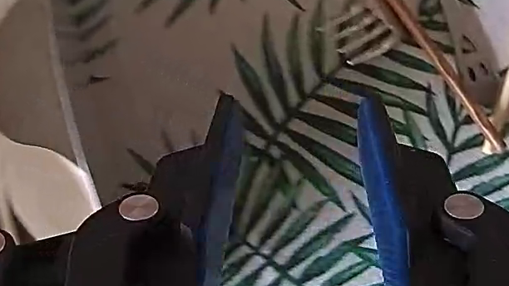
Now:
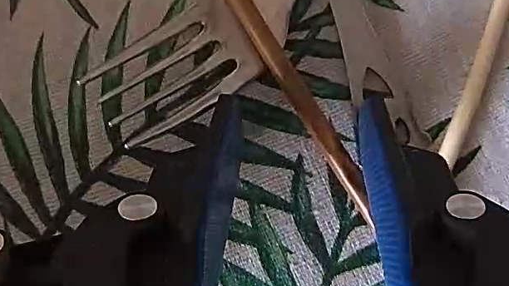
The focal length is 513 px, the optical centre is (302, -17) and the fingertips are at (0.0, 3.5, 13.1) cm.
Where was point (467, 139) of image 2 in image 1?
out of view
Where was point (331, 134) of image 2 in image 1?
[446, 71]
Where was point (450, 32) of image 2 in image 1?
[505, 20]
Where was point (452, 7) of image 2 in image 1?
[505, 7]
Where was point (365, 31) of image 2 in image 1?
[460, 16]
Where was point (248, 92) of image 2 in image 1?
[397, 48]
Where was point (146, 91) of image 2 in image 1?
[337, 46]
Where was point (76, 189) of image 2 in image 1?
[296, 104]
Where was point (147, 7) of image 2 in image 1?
out of view
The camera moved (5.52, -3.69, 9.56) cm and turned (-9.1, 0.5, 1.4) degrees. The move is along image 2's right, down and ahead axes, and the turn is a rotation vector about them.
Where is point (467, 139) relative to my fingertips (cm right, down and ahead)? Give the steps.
Match in image 1: out of view, so can't triangulate
Estimated depth ≈ 13.4 cm
Right of the camera ≈ 4.7 cm
Down from the camera ≈ 4.4 cm
Offset = (right, down, depth) - fingertips = (4.7, 4.4, 13.4) - (0.0, 3.5, 13.1) = (4.7, 0.9, 0.3) cm
Between the fingers? maybe
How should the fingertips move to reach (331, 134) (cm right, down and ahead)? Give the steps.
Match in image 1: (446, 71)
Lens distortion: small
With the camera's turn undone = (446, 71) rotated by (9.1, -0.5, -1.4) degrees = (440, -15)
Parallax in y = -15 - 134 = -149 px
Pixels from centre = -15 - (-17) = 2 px
Depth = (focal length * move down - pixels from centre * move ahead) / parallax = (513 * (-3.69) - 2 * 9.56) / (-149) = (-1892.97 - 19.12) / (-149) = -1912.09 / (-149) = 12.8 cm
Right of the camera ≈ 0.8 cm
Down from the camera ≈ 3.9 cm
Offset = (right, down, depth) - fingertips = (0.8, 3.9, 12.8) - (0.0, 3.5, 13.1) = (0.8, 0.4, -0.3) cm
Between the fingers? yes
